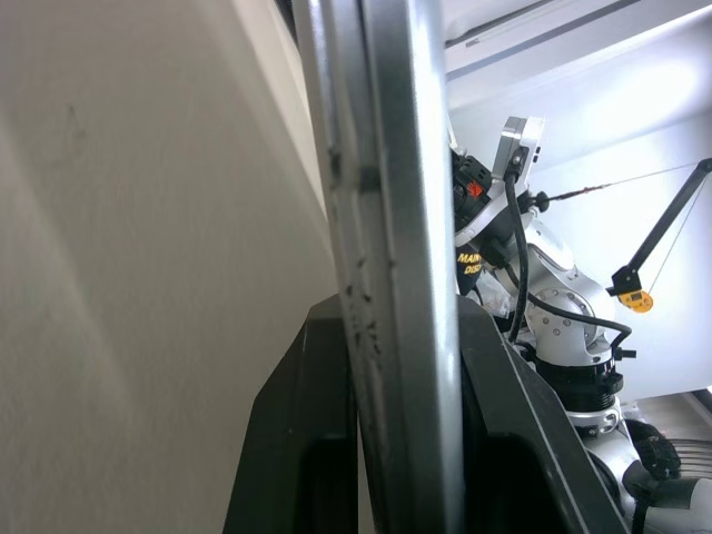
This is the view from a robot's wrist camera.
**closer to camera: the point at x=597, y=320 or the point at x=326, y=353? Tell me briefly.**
The nearer one is the point at x=326, y=353.

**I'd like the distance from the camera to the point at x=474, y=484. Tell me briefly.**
The depth is 0.061 metres.

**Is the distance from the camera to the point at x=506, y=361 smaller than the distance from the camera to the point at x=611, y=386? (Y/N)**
Y.

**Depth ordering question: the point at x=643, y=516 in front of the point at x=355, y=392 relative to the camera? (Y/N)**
N.

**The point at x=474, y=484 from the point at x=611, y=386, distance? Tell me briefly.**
Close to 0.374 metres.

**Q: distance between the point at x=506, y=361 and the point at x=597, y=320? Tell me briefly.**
Close to 0.337 metres.

